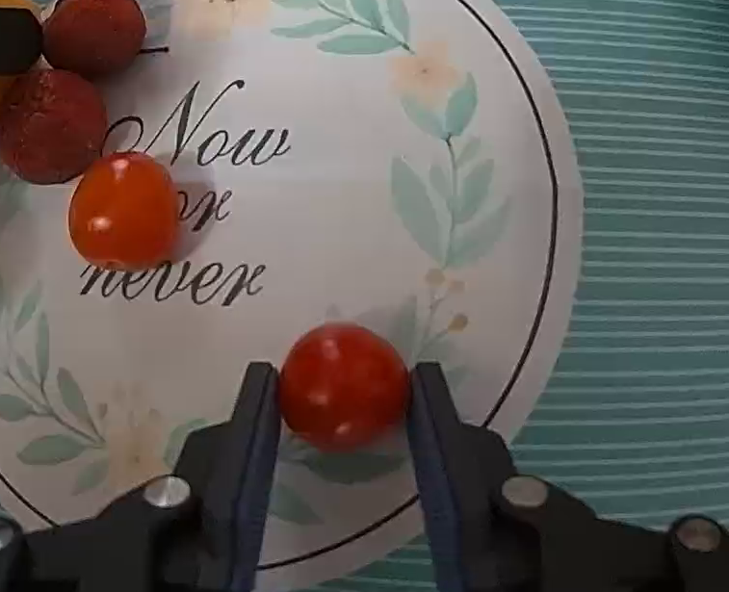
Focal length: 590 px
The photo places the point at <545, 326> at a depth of 13 cm.
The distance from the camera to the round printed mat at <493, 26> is 15 cm.
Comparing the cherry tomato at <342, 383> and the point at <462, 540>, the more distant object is the cherry tomato at <342, 383>.
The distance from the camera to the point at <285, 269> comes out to 14 cm.
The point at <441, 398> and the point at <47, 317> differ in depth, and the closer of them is the point at <441, 398>.
